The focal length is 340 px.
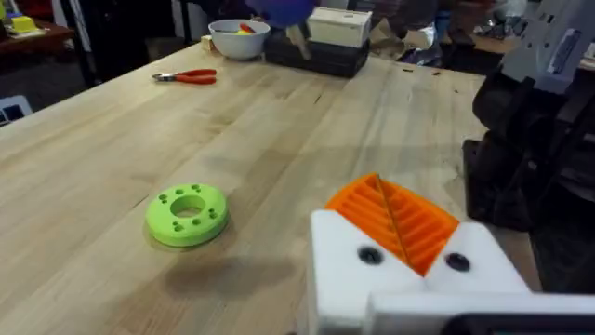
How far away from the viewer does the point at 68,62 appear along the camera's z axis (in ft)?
10.645

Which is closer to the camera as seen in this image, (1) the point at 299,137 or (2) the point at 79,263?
(2) the point at 79,263

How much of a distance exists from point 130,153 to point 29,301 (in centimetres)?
24.3

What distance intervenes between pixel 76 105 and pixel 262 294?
20.42 inches

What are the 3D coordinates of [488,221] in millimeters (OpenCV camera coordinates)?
(240, 63, 419)

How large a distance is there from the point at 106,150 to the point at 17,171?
4.26 inches

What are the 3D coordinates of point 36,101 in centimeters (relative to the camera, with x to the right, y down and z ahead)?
(-195.5, -52.3, 256.3)

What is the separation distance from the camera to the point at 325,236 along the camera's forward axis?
0.119 m

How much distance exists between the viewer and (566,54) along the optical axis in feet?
1.129

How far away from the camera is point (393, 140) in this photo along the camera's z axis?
57.3cm

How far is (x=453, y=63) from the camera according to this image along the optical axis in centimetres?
162.1

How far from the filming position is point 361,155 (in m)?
0.528

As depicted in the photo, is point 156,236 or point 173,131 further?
point 173,131

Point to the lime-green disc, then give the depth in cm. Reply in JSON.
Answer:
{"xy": [187, 213], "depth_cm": 39.5}

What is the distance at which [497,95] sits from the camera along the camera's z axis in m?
0.403

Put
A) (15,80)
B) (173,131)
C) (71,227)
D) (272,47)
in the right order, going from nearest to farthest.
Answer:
1. (71,227)
2. (173,131)
3. (272,47)
4. (15,80)

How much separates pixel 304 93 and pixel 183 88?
249 mm

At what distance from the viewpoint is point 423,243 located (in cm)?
12.7
